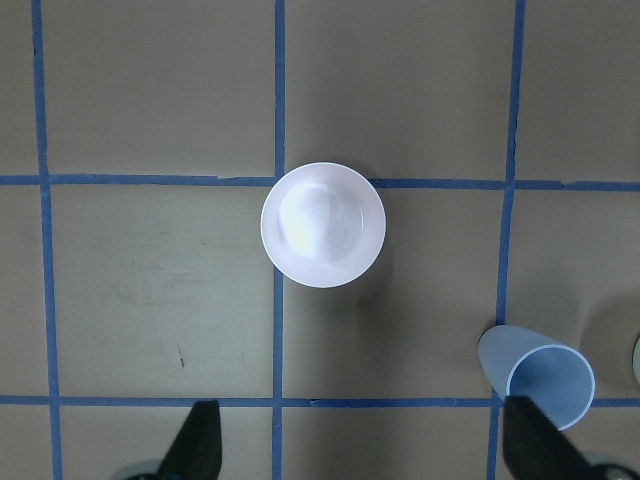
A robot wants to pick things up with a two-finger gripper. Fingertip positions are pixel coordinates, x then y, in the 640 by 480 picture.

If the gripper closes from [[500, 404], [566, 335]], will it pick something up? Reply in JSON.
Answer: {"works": true}

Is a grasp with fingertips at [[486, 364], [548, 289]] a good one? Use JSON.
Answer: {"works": false, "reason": "slips"}

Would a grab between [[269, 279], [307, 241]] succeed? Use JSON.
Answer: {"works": true}

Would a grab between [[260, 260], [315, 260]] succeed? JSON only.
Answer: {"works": false, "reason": "slips"}

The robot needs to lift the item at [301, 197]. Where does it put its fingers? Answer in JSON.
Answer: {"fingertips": [[334, 220], [391, 212]]}

